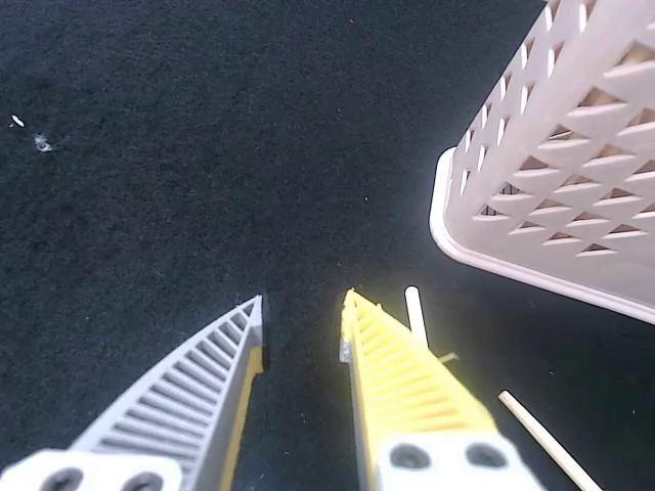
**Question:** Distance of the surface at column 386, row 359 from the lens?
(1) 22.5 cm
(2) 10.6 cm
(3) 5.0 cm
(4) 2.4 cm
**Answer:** 2

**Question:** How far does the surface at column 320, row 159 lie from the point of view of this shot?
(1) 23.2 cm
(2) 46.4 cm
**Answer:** 1

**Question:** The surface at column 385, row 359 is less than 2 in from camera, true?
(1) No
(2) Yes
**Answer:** 1

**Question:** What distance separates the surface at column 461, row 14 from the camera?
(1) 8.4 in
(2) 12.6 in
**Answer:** 2

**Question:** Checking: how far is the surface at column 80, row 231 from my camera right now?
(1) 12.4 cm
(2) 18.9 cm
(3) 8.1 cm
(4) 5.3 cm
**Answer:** 2

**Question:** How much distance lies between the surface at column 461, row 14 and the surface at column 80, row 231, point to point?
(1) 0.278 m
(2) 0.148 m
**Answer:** 1

